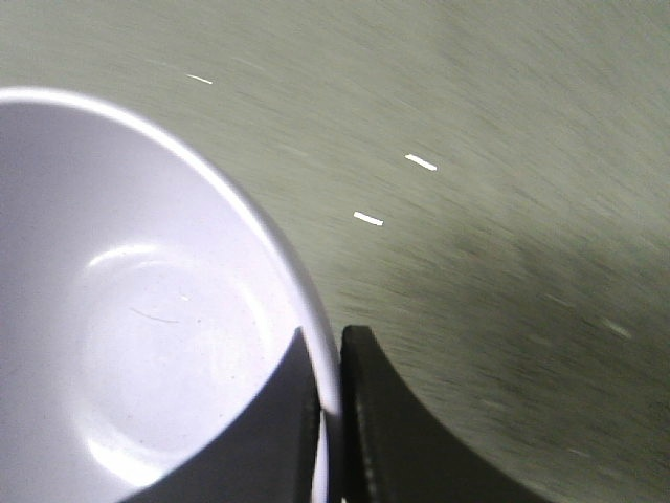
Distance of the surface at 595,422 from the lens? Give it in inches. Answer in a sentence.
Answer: From the viewpoint of this photo, the surface at 595,422 is 9.5 in away.
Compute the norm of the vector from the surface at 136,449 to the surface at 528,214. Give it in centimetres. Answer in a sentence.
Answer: The segment joining the surface at 136,449 and the surface at 528,214 has a length of 22.1 cm.
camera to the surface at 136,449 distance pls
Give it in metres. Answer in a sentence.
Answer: In camera coordinates, the surface at 136,449 has a depth of 0.153 m.
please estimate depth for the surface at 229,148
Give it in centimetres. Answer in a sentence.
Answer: Along the camera's viewing axis, the surface at 229,148 is 39.1 cm out.
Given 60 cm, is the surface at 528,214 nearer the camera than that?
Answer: Yes
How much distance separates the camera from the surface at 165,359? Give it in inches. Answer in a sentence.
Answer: The camera is separated from the surface at 165,359 by 6.0 in.
